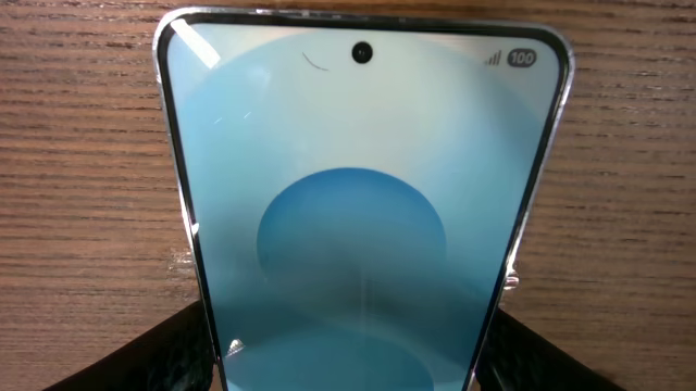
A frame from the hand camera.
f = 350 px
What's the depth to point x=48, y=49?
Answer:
around 65 millimeters
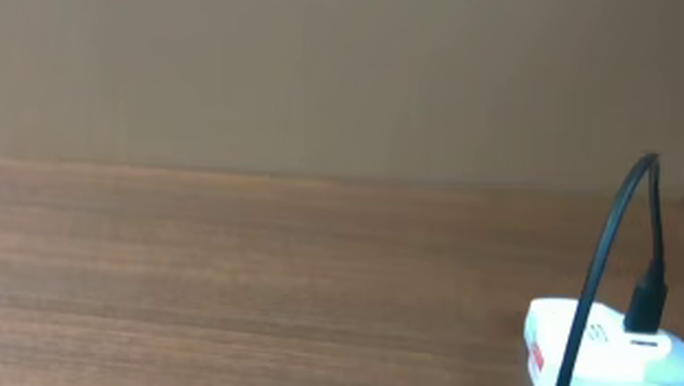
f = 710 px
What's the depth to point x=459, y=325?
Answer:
around 452 millimeters
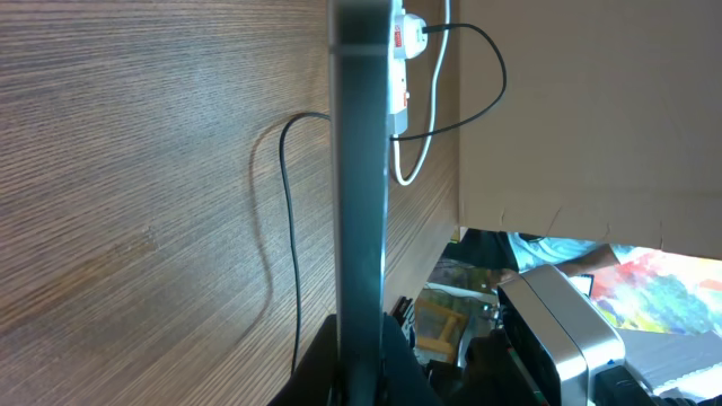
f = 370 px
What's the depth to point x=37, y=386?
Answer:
around 192 millimeters
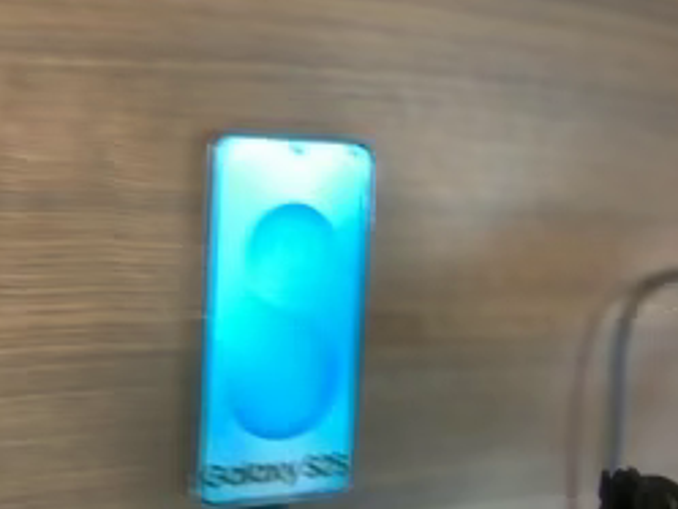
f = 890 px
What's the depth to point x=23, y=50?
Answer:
around 291 millimeters
